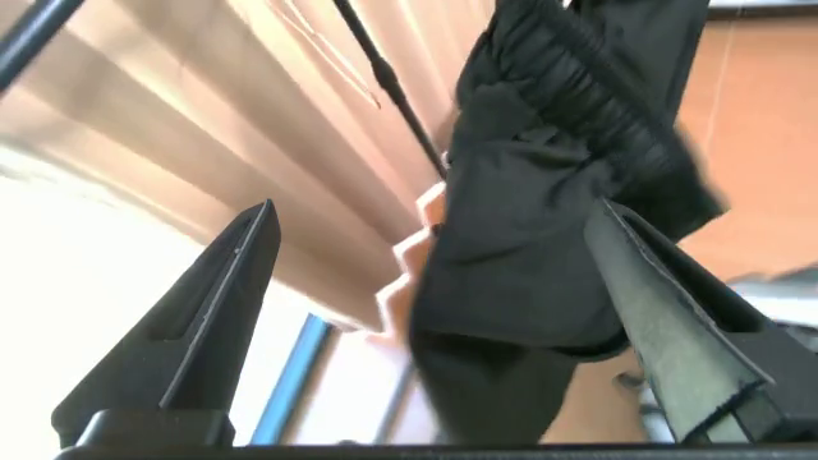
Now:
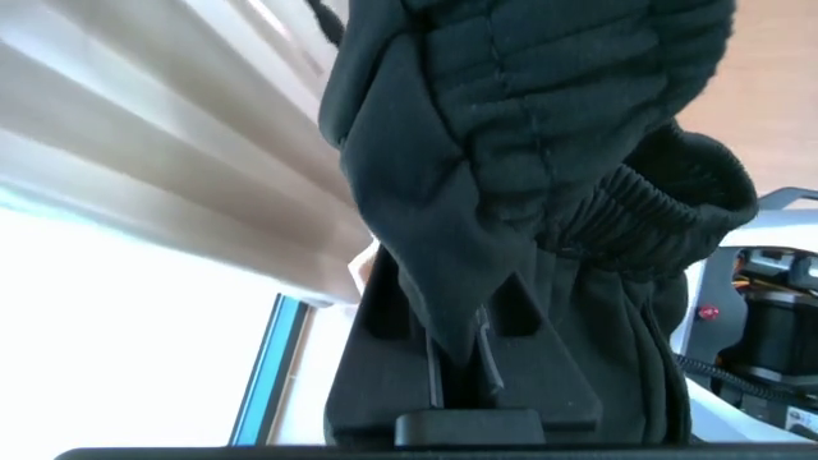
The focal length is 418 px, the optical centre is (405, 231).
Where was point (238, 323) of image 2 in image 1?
[267, 337]
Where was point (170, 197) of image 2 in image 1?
[228, 210]
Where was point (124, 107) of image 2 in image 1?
[203, 129]
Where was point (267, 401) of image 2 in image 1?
[283, 418]
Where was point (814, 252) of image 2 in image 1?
out of view
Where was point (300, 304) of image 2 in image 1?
[326, 326]
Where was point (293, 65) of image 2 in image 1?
[350, 105]
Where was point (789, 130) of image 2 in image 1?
out of view
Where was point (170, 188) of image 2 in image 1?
[229, 202]
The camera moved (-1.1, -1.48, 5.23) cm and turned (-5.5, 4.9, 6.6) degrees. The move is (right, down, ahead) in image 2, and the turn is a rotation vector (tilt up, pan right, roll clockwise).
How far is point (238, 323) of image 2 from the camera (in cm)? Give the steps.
Match in image 1: (267, 337)
Lens distortion: small
With the camera's turn undone = (267, 337) rotated by (5.5, -4.9, -6.6) degrees = (241, 315)
Disparity in y = 315 - 323 = -8 px, too small to triangulate
Estimated depth ≈ 129.4 cm
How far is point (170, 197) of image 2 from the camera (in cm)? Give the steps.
Match in image 1: (228, 210)
Lens distortion: small
With the camera's turn undone = (228, 210) rotated by (5.5, -4.9, -6.6) degrees = (179, 192)
Disparity in x = 179 - 170 = 9 px, too small to triangulate
Estimated depth ≈ 76.5 cm
